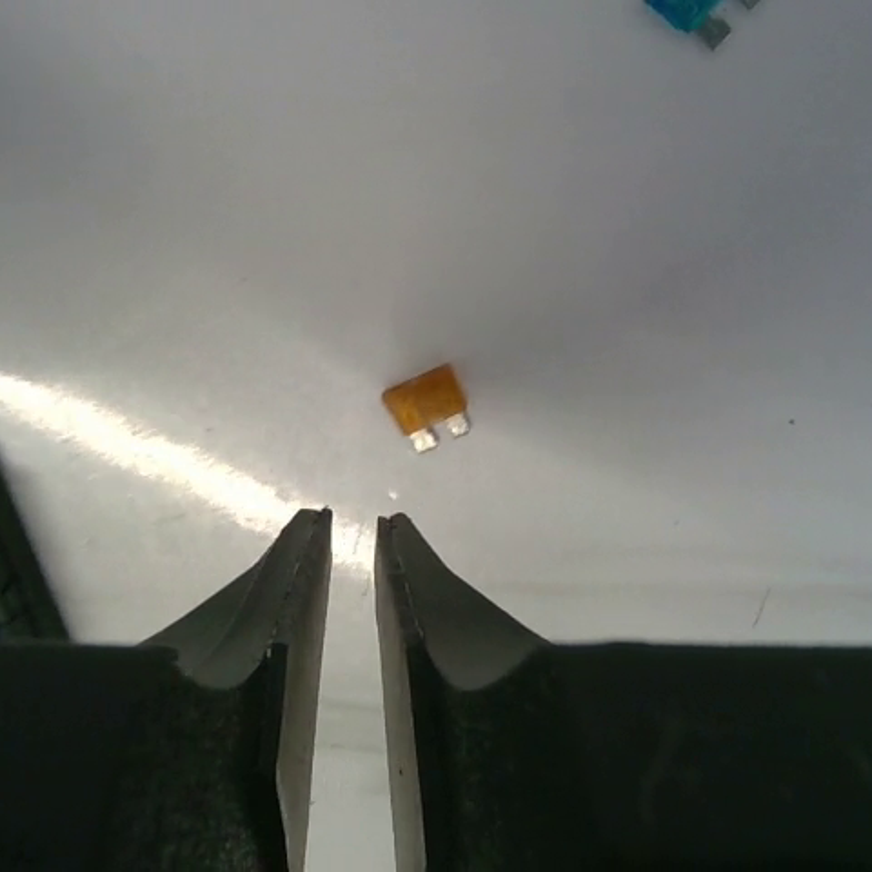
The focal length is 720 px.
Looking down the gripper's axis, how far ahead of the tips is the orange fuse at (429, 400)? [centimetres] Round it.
4cm
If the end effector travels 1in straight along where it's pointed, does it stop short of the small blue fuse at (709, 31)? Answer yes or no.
yes
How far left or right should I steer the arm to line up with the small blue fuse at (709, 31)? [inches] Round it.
3in right
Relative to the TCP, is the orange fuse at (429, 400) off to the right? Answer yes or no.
yes
